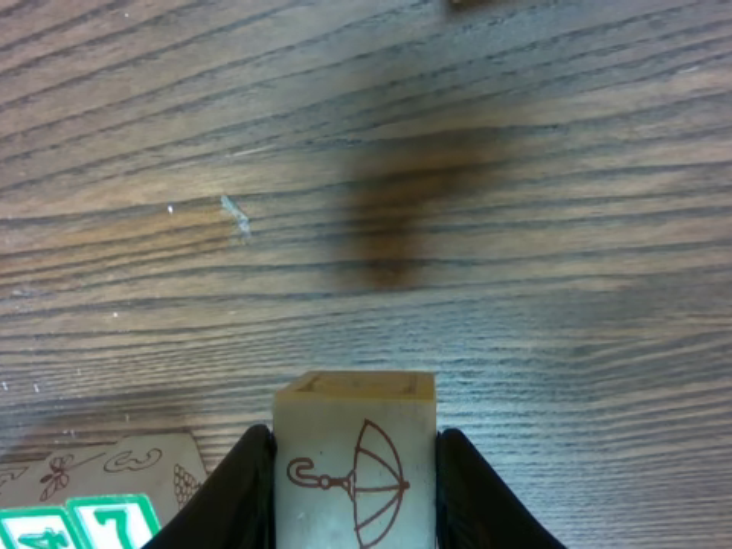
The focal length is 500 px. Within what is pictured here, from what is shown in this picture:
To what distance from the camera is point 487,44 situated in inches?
4.88

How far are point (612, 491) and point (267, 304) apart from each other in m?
0.129

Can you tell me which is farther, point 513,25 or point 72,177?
point 72,177

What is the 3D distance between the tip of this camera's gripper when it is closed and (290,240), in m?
0.074

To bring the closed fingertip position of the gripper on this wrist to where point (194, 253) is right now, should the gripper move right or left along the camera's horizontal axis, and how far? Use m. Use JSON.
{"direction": "left", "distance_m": 0.054}

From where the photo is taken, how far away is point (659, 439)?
0.154 metres

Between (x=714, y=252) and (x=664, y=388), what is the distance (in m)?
0.043

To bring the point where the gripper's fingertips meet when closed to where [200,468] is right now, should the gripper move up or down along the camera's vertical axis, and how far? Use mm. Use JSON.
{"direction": "down", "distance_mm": 36}

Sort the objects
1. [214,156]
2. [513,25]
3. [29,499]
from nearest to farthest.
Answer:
[513,25], [214,156], [29,499]

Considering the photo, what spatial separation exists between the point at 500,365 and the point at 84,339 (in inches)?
5.51

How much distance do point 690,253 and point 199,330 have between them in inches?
5.86

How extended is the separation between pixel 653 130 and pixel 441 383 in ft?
0.306

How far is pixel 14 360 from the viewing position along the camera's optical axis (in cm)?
17.8

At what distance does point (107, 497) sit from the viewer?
0.153m

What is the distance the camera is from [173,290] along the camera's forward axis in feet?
0.524

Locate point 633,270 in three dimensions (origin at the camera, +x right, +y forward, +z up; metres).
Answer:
(0.075, 0.138, 0.001)

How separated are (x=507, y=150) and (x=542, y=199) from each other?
0.66 inches

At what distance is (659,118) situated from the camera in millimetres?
124

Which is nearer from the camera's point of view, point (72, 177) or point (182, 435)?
point (72, 177)

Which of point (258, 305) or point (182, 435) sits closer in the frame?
point (258, 305)

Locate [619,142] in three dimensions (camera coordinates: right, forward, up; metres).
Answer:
(0.066, 0.127, 0.034)

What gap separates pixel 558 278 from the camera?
0.464 feet

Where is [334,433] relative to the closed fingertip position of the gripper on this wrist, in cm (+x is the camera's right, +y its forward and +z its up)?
(-0.6, -1.0, 0.7)

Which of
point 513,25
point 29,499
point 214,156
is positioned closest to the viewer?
point 513,25

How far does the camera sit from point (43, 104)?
14.5cm

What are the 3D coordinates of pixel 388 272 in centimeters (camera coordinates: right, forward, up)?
(0.7, 14.8, 0.1)

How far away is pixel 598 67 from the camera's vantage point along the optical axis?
122mm
